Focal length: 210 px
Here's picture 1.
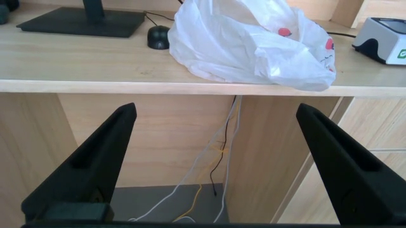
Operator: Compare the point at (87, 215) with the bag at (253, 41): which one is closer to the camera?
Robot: The point at (87, 215).
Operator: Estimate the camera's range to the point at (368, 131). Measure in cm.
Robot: About 40.3 centimetres.
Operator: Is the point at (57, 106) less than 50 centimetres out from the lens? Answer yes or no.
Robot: No.
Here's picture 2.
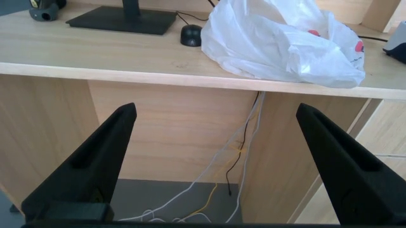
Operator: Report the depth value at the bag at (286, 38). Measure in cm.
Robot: About 23.4 centimetres.
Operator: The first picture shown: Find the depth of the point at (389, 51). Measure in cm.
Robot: About 39.5 centimetres.
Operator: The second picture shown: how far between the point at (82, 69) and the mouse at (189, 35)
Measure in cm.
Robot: About 21.0 centimetres.
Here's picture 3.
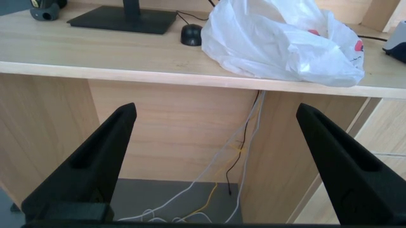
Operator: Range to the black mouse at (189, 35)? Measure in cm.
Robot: About 41.7 centimetres.
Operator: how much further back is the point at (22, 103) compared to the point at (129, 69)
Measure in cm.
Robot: About 22.2 centimetres.
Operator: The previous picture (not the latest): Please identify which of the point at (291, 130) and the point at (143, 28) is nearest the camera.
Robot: The point at (143, 28).
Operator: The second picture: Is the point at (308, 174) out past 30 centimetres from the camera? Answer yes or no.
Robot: Yes.
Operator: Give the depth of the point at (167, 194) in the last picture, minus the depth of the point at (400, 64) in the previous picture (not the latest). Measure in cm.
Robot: 66.3 centimetres.
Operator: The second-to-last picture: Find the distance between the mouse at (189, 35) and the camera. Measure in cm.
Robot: About 41.5 centimetres.
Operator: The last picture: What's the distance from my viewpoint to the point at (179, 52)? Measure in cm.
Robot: About 38.2 centimetres.
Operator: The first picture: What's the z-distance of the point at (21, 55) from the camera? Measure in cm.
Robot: About 32.9 centimetres.
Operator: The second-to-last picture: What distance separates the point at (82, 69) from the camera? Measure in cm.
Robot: About 31.5 centimetres.
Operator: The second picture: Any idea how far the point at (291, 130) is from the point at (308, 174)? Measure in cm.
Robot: About 13.3 centimetres.
